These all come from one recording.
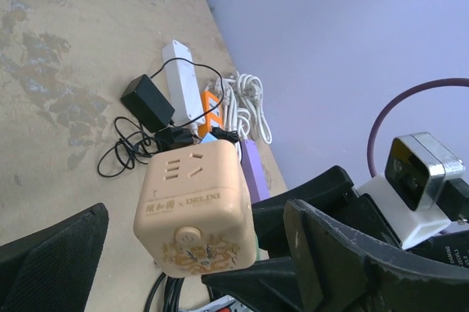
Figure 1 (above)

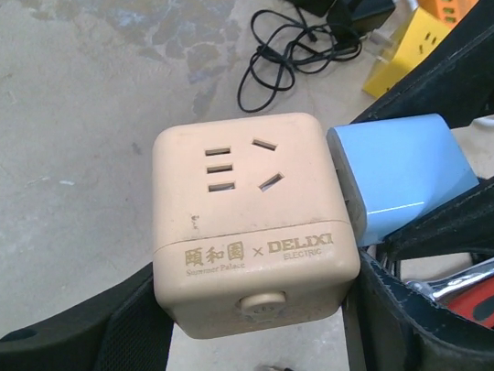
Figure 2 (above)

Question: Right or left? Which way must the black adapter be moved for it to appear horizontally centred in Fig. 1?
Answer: right

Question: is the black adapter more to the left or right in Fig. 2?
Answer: right

